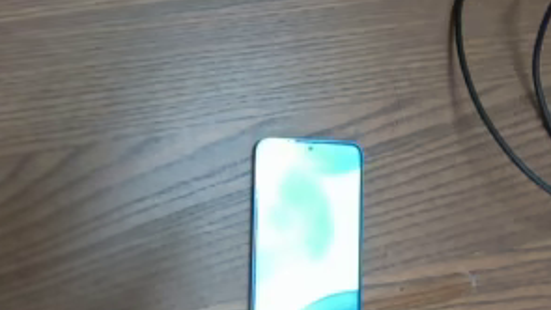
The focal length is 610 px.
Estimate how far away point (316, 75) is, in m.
0.432
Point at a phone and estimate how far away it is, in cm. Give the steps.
Position in the image: (309, 217)
Edge pixels: (252, 257), (358, 258)
Span in pixels = sqrt((358 - 252)**2 + (258 - 257)**2) = 106 px
Actual span ~ 7.4 cm
Distance = focal length * actual span / span in pixels = 610 * 7.4 / 106 = 42.6 cm
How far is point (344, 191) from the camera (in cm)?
41.8
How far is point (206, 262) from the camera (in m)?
0.410
